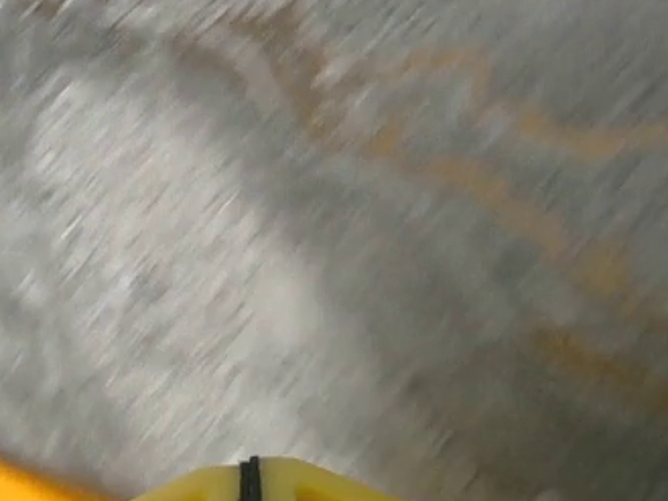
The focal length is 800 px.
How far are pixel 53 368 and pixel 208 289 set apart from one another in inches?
1.86

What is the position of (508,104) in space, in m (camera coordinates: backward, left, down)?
(-0.085, -0.018, -0.015)

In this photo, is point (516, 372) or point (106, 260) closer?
point (516, 372)

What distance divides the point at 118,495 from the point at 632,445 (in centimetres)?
8.9

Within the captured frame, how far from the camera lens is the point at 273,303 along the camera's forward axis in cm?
10.9

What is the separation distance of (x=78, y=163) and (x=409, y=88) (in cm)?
6.6

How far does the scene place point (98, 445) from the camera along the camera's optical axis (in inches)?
5.48

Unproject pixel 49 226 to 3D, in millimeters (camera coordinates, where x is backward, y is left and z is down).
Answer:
(-140, 52, -4)

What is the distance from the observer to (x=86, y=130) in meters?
0.130

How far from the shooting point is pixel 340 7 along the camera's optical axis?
0.315 feet

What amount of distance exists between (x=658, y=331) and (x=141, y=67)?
81mm

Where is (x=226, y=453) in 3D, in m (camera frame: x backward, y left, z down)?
(-0.119, 0.016, 0.030)

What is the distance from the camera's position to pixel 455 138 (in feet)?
0.293

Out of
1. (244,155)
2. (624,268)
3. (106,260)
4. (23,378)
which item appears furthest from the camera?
(23,378)

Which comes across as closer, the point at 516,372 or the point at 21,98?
the point at 516,372

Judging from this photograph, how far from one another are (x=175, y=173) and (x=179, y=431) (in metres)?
0.041

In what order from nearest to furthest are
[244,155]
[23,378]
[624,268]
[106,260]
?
[624,268], [244,155], [106,260], [23,378]

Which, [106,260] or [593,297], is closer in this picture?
[593,297]

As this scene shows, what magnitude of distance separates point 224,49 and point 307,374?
46mm

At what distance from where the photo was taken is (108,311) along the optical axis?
132 mm

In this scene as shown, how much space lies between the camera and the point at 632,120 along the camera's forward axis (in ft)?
0.256

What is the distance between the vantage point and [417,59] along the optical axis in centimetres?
9.1

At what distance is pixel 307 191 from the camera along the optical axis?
4.05 inches
